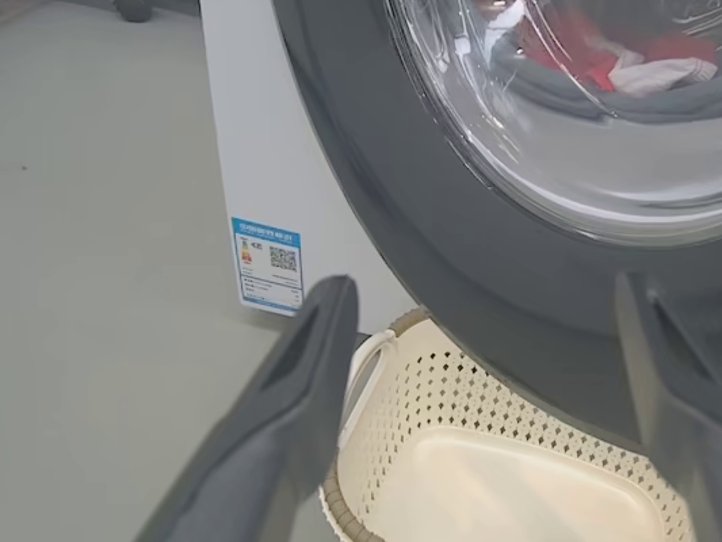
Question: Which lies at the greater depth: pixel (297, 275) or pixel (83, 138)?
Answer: Pixel (83, 138)

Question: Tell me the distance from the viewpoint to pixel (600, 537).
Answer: 51.8 centimetres

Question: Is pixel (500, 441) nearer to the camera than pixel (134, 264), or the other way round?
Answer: Pixel (500, 441)

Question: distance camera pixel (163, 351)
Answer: 67.0 centimetres

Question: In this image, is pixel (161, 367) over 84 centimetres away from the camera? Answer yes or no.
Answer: No

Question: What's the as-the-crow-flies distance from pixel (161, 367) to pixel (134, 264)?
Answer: 14.7 centimetres

